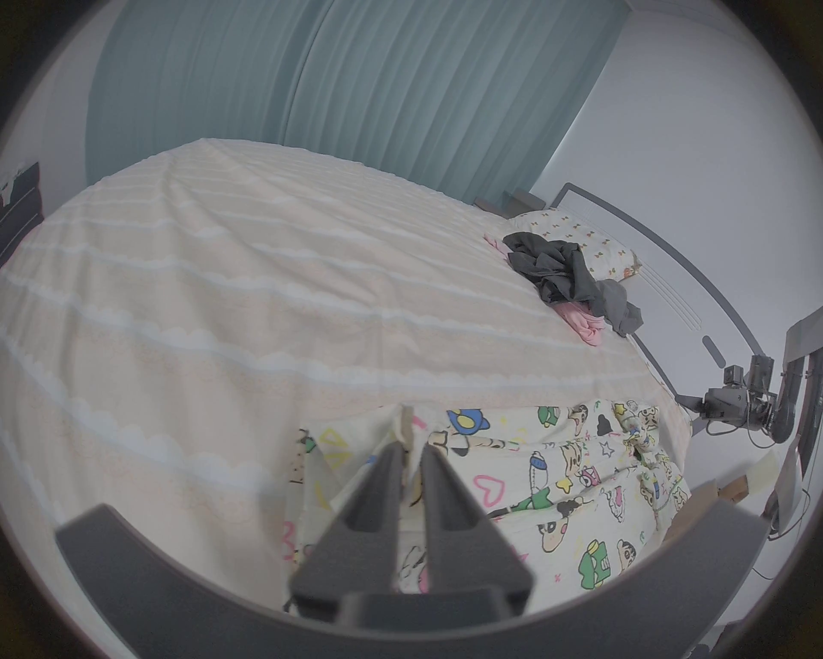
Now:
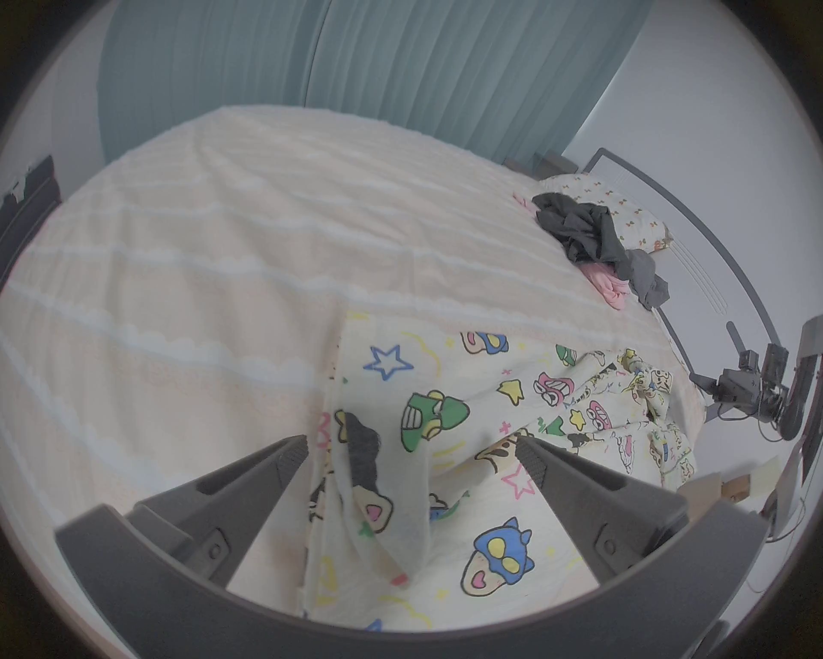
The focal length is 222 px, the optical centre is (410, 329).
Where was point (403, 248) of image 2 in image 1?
[370, 311]
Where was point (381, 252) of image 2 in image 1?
[347, 319]
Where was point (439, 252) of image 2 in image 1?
[410, 313]
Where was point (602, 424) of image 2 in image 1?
[589, 480]
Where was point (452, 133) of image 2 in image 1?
[425, 174]
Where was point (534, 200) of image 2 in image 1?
[505, 240]
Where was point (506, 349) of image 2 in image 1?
[484, 426]
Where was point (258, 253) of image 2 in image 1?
[210, 324]
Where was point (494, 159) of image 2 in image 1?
[465, 199]
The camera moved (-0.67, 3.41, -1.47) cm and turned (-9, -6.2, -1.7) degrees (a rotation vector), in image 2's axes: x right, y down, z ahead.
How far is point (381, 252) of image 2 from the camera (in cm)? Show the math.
In image 1: (347, 319)
Lens distortion: small
Corrected for the turn = (347, 319) rotated by (9, 6.2, 1.7) degrees = (372, 283)
Parallax in y = 283 - 252 = 31 px
Pixels from centre = 283 - 329 = -46 px
Depth = (focal length · move down - pixels from centre · move ahead) / parallax = (222 · 3.41 - (-46) · (-1.47)) / 31 = (757.02 - 67.62) / 31 = 689.4 / 31 = 22.2 cm
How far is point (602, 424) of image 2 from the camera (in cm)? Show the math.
In image 1: (589, 480)
Lens distortion: too large to triangulate
Depth ≈ 18.0 cm
